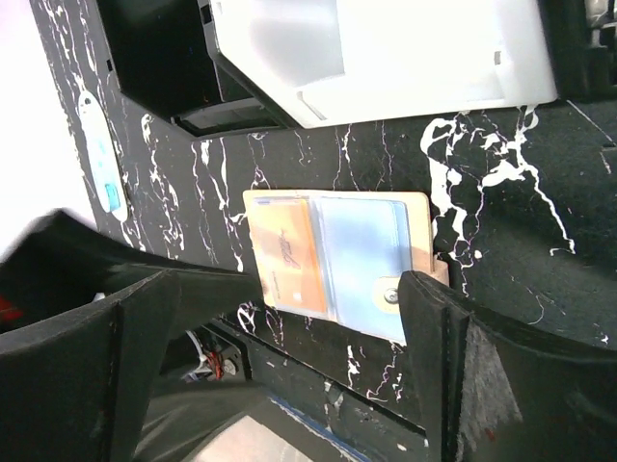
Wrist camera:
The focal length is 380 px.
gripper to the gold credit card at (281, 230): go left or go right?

Looks like left.

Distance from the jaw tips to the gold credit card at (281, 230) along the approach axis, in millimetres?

105 millimetres from the fingertips.

